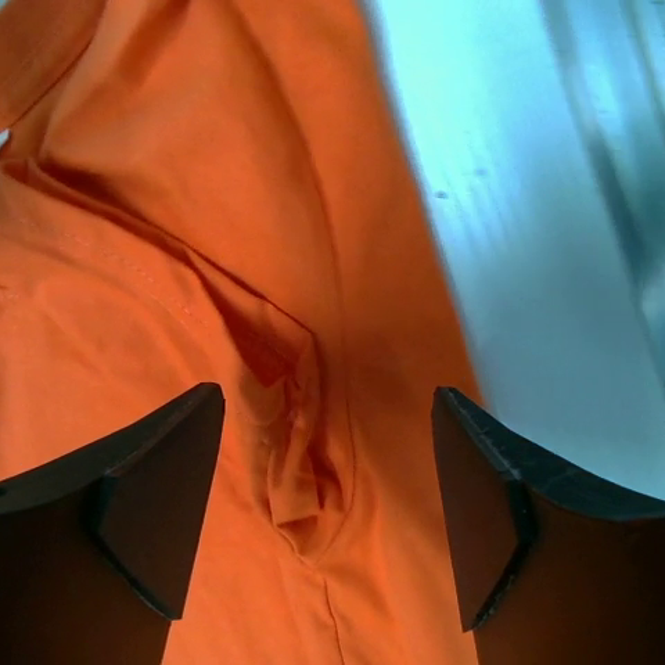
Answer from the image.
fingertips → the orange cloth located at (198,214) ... 76 millimetres
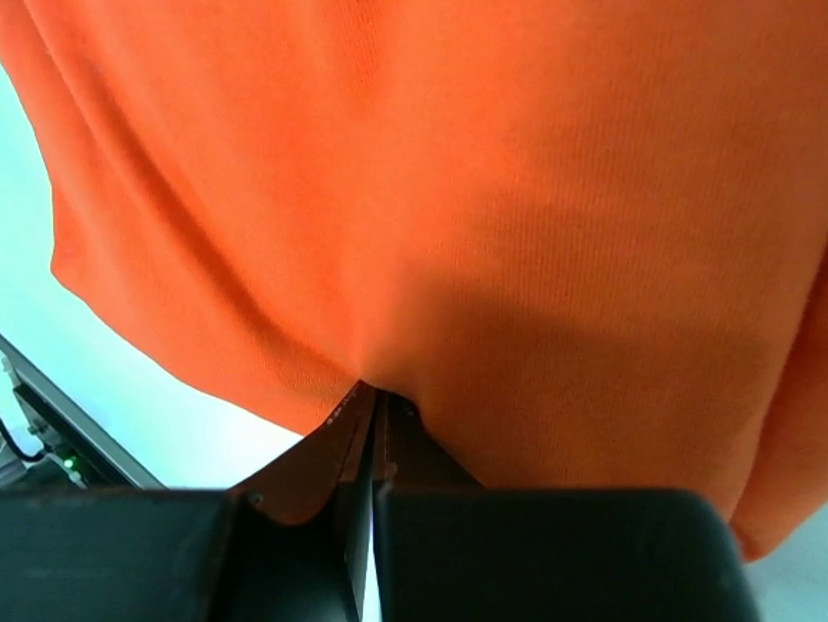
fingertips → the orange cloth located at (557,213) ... 74 millimetres
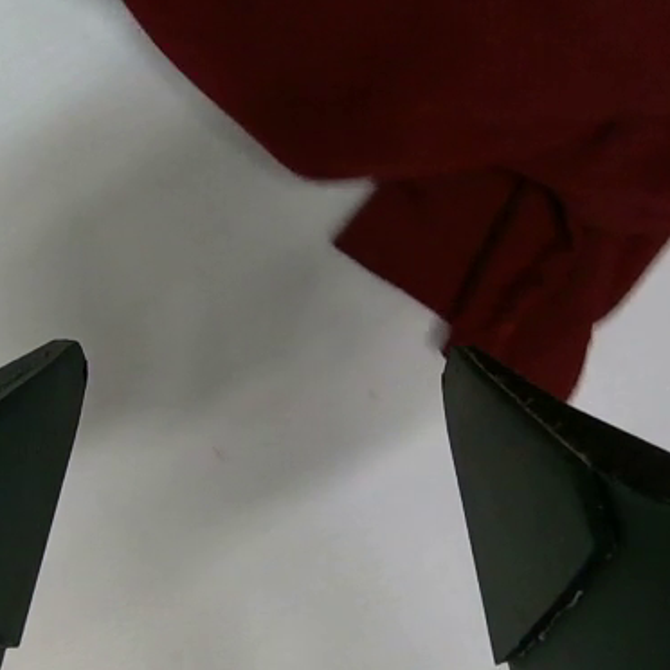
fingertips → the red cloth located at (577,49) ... 121 millimetres
